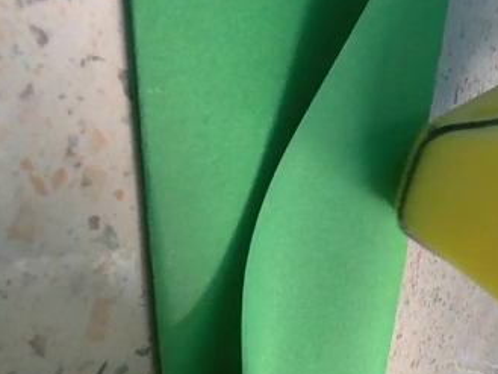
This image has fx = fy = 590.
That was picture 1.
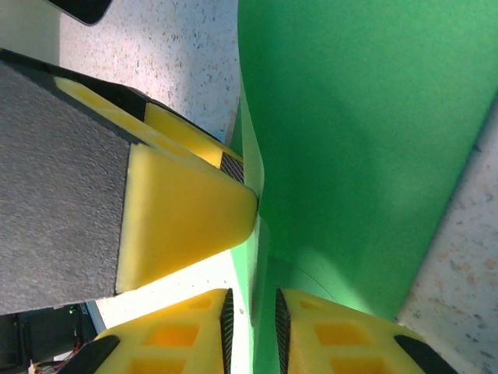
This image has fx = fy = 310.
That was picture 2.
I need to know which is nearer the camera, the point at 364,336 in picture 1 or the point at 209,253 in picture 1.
The point at 209,253 in picture 1.
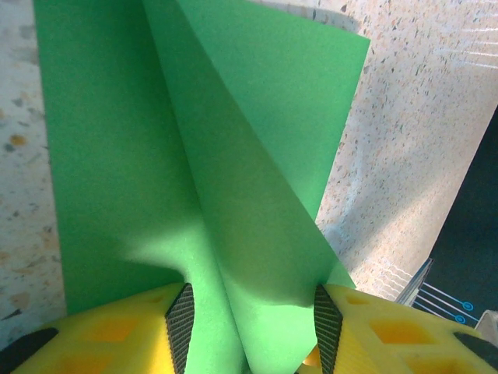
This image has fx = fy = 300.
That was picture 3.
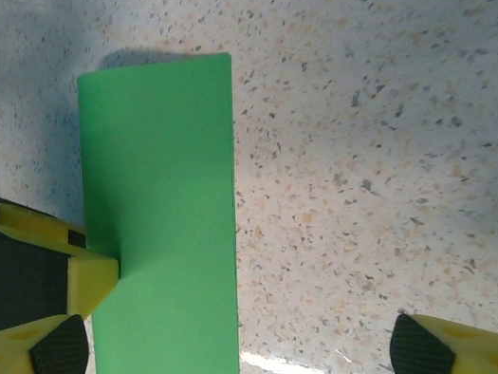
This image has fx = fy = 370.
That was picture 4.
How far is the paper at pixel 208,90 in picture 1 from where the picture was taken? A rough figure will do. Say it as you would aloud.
Eight centimetres.
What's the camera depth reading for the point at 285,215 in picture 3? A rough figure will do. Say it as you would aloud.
Nine centimetres.
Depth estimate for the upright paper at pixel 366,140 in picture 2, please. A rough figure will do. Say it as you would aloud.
Nine centimetres.
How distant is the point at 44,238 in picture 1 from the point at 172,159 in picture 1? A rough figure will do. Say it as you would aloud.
Two centimetres.
